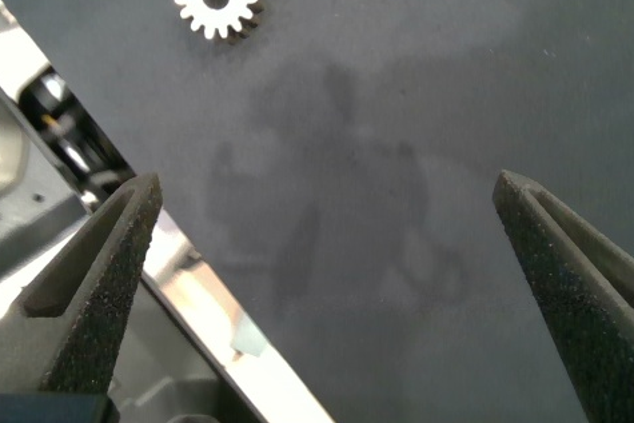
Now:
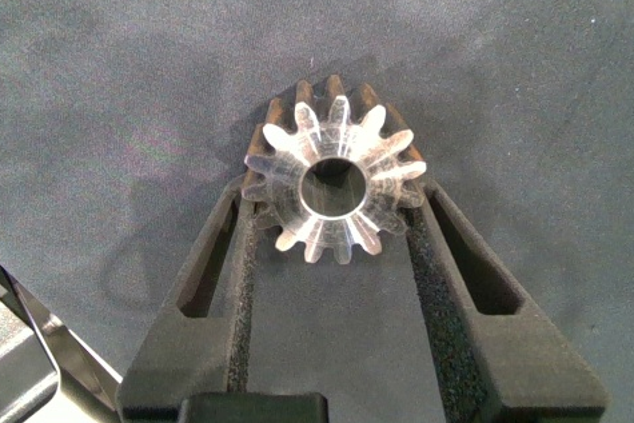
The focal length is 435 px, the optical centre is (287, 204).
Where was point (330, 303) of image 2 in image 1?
[244, 87]
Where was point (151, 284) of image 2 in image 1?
[146, 82]
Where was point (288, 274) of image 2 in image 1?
[219, 68]
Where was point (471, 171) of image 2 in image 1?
out of view
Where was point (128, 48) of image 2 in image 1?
out of view
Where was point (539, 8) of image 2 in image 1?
out of view
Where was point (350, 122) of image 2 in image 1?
out of view
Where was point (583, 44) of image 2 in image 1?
out of view
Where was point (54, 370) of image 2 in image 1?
[86, 218]
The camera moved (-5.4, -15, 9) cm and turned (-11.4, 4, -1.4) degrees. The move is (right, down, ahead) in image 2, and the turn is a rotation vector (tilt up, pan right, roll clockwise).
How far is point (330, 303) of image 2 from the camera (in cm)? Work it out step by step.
Match in image 1: (244, 87)
Lens distortion: small
Without the rotation = (244, 87) rotated by (11.4, -4, 1.4) degrees = (213, -16)
Disparity in y = -16 - 303 = -319 px
Pixels from centre = -16 - 204 = -220 px
Depth = (focal length × move down - pixels from centre × move ahead) / disparity = (435 × (-15) - (-220) × 9) / (-319) = (-6525 - (-1980)) / (-319) = -4545 / (-319) = 14.2 cm
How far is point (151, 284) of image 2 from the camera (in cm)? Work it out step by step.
Match in image 1: (146, 82)
Lens distortion: small
Without the rotation = (146, 82) rotated by (11.4, -4, 1.4) degrees = (103, -28)
Disparity in y = -28 - 284 = -312 px
Pixels from centre = -28 - 204 = -232 px
Depth = (focal length × move down - pixels from centre × move ahead) / disparity = (435 × (-15) - (-232) × 9) / (-312) = (-6525 - (-2088)) / (-312) = -4437 / (-312) = 14.2 cm
